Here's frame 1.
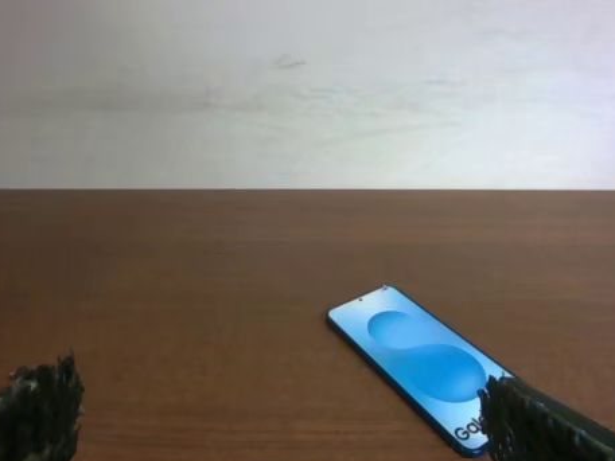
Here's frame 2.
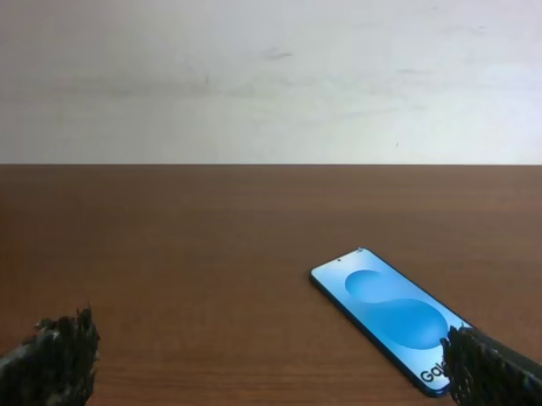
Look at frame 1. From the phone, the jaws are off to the left as seen in the photo.
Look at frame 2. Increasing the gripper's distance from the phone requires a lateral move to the left.
